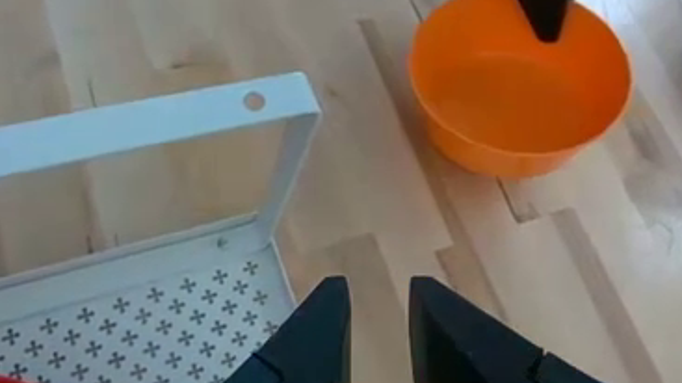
Of the surface at (645, 118) and the surface at (543, 266), the one nearer the lens is the surface at (543, 266).
A straight line from the surface at (502, 101) to the surface at (52, 344) would be 28.0 centimeters long.
The surface at (52, 344) appears at a camera distance of 26.5 centimeters.
